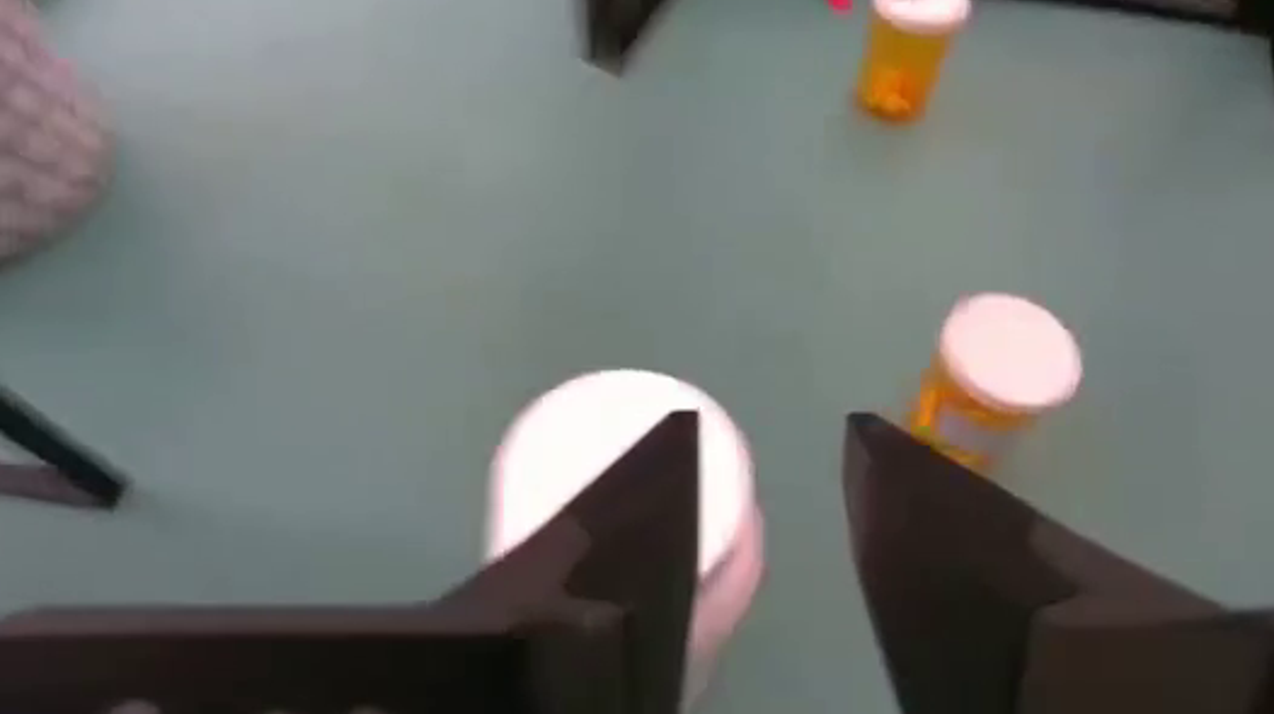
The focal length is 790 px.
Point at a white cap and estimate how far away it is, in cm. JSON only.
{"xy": [1006, 347], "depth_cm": 26.1}
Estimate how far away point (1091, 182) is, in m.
0.40
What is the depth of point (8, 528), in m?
0.27
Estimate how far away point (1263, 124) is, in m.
0.44
